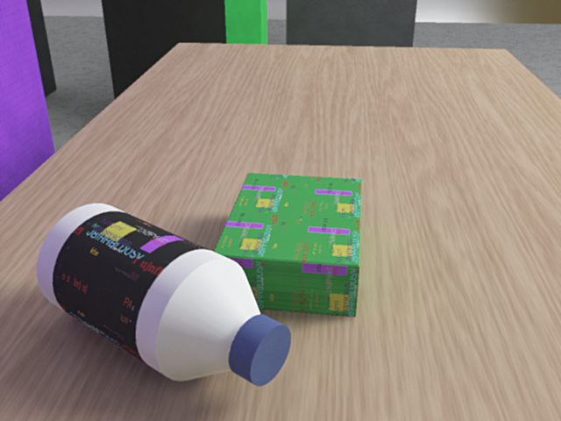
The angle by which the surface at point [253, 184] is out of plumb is 90°.
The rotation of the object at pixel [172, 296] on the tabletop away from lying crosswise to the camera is 38°.
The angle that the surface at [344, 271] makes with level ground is 90°.
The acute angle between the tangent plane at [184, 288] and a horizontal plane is 42°.
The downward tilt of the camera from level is 28°.
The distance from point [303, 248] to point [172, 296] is 10 cm.
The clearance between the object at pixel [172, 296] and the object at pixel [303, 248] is 1 cm.
